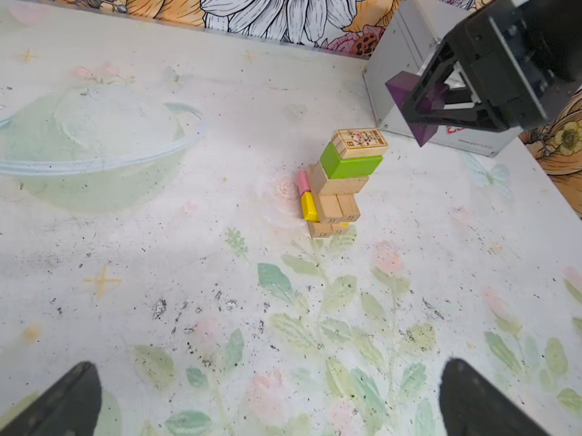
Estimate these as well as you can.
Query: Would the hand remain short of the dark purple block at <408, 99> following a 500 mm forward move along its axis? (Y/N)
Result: N.
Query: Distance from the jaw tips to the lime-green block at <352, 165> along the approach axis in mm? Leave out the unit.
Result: 293
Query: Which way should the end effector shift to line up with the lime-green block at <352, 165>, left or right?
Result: right
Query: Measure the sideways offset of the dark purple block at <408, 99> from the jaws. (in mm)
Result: right by 108
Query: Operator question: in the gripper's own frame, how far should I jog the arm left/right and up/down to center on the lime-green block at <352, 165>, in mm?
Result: right by 91; down by 70
